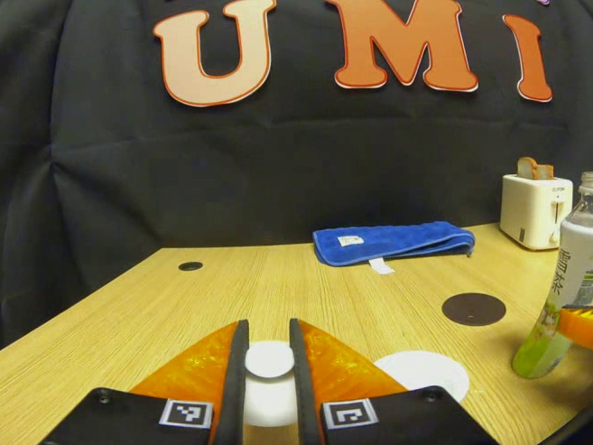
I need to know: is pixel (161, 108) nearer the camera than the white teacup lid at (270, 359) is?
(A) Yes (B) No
B
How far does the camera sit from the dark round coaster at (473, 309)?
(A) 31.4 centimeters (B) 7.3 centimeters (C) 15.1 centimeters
A
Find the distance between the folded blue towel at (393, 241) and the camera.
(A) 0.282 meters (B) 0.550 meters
B
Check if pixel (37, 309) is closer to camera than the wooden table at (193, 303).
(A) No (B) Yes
A
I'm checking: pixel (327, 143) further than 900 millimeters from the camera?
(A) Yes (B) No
B
